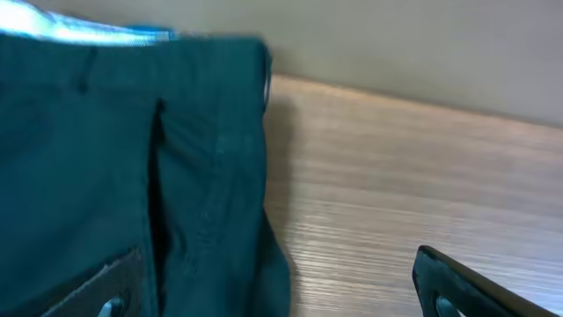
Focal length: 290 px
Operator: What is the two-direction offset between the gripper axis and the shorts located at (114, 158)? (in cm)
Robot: Left 9.4 centimeters, then up 0.2 centimeters.
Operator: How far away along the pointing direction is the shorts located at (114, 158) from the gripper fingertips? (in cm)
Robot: 7.4 centimeters.
